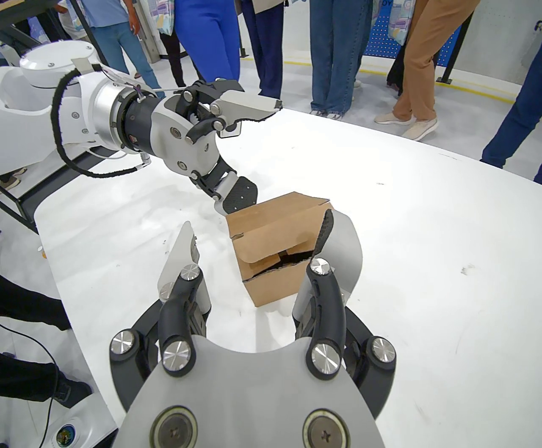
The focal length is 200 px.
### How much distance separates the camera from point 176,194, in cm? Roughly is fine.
38 cm

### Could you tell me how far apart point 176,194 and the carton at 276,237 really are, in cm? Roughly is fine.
27 cm

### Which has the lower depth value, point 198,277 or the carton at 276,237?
Point 198,277

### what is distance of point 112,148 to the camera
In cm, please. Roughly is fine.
22 cm

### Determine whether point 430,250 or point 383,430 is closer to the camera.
Point 383,430

